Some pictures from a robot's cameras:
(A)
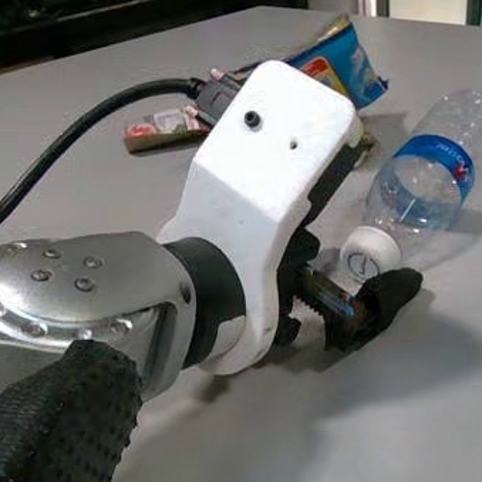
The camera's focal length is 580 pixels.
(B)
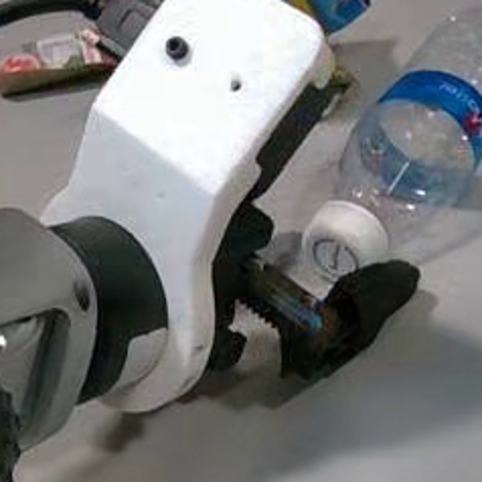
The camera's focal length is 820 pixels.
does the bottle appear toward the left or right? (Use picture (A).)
right

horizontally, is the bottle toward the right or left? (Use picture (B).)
right

